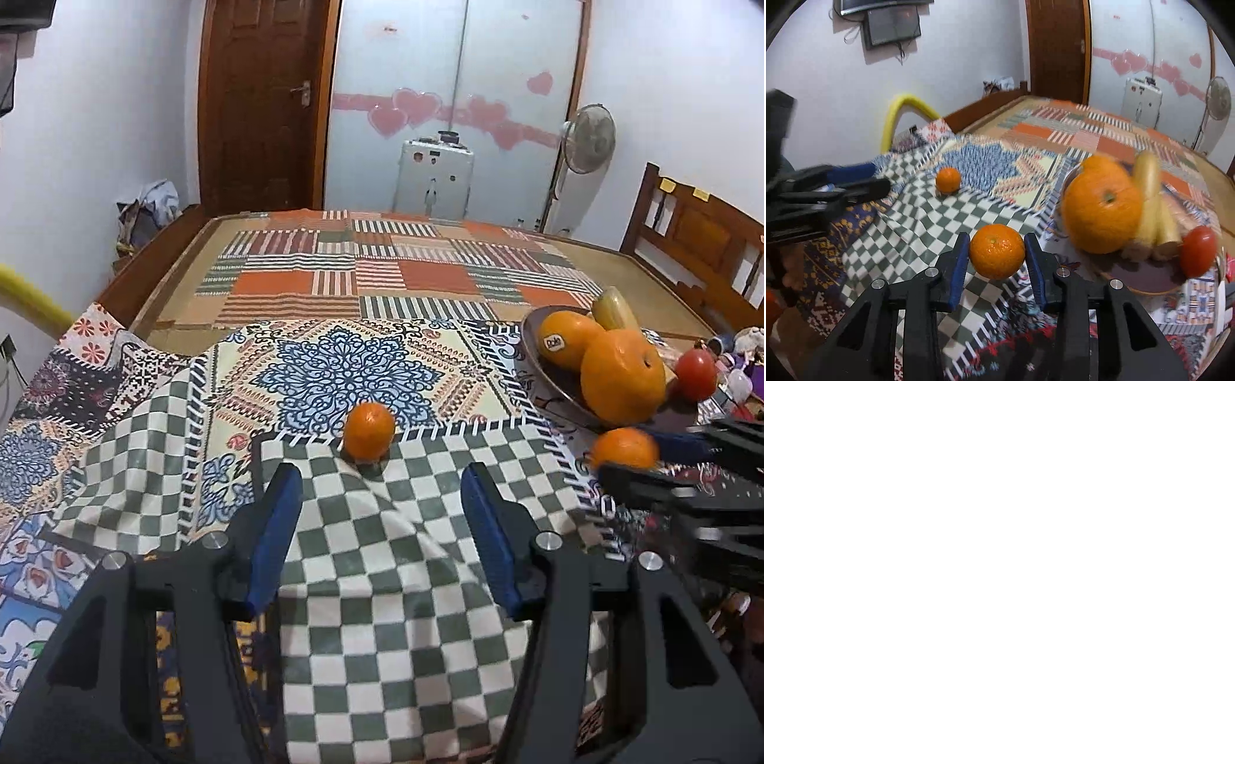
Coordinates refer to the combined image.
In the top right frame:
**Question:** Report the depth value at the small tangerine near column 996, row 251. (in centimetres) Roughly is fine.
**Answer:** 10

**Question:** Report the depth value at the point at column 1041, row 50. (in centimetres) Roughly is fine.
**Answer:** 193

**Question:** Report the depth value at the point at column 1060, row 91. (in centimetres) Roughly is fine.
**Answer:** 222

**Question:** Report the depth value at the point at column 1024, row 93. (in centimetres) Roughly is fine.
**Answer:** 121

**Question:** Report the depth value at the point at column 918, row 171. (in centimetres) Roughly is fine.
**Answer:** 27

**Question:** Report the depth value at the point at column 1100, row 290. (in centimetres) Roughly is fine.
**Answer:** 6

